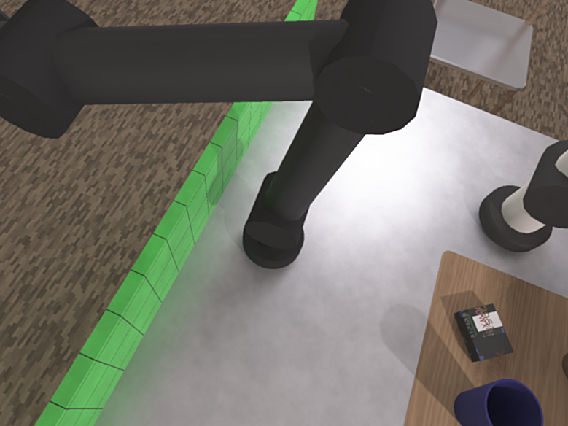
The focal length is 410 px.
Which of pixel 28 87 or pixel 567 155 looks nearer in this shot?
pixel 28 87

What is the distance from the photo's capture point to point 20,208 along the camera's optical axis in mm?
1642

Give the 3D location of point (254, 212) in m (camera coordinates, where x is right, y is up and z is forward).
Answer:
(-0.043, 0.000, 0.592)

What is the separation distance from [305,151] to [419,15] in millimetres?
166

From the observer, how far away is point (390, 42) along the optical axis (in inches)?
11.36

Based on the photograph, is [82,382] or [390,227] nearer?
[82,382]

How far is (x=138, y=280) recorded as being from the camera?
20.89 inches

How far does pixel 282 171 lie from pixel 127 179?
4.685 feet

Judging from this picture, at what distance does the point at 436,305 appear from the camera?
72.3cm

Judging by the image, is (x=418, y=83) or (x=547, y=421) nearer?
(x=418, y=83)

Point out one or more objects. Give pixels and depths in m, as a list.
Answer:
- box [483,332]: 0.685 m
- cup [502,408]: 0.625 m

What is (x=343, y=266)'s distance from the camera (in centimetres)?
73.4

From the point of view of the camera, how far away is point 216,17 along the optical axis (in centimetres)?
223.0

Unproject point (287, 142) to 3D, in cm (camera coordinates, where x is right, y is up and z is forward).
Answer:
(0.7, 14.3, 83.4)

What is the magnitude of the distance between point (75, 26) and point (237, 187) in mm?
459

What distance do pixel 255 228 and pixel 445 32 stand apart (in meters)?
1.52

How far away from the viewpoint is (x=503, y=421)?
616mm

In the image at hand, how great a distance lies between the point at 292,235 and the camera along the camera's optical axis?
58.0cm
